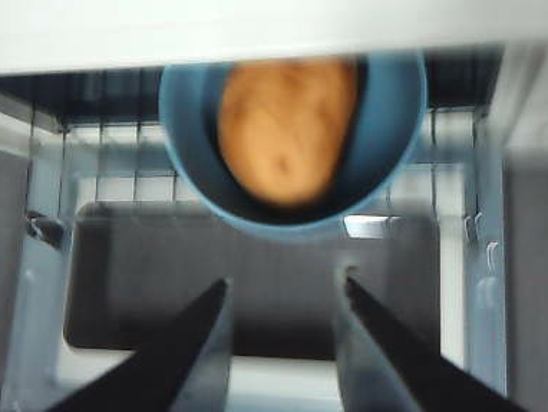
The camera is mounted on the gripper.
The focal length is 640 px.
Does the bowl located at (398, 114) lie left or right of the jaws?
right

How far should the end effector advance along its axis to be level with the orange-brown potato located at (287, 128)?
approximately 16.1 centimetres

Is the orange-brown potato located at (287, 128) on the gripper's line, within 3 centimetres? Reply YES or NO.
YES

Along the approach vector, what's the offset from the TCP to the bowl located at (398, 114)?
approximately 17.3 centimetres

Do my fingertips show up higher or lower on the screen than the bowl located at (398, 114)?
lower

